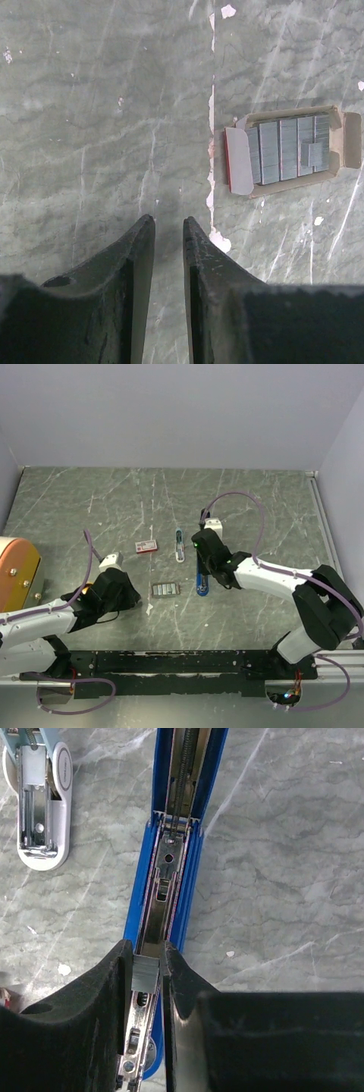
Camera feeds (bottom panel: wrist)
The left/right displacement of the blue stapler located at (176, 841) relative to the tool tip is 0.014 metres right.
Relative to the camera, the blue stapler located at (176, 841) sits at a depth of 0.157 metres.
